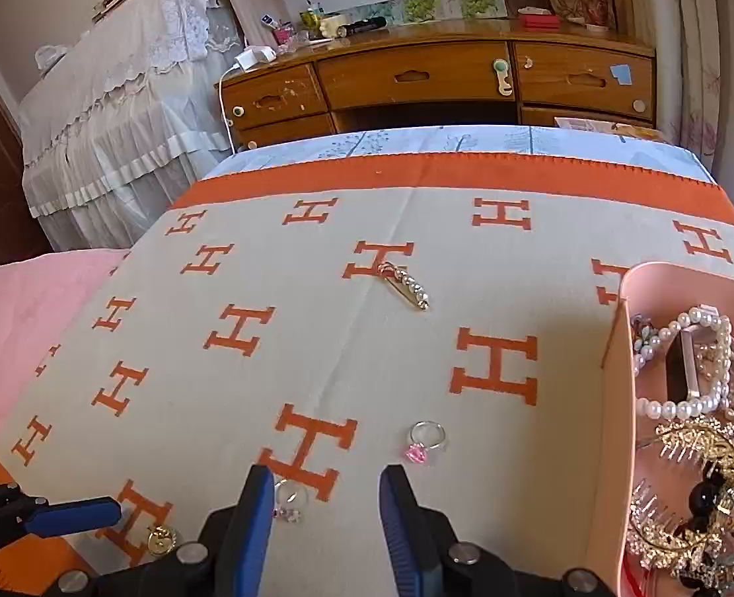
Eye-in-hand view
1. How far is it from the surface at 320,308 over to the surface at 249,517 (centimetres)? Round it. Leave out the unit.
19
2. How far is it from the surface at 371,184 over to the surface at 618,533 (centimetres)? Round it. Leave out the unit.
35
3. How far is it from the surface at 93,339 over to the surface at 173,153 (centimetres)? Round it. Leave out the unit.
106
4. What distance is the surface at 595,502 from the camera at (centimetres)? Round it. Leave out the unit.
14
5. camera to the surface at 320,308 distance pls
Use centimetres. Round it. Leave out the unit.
27
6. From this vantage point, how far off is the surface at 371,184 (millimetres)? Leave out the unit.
383
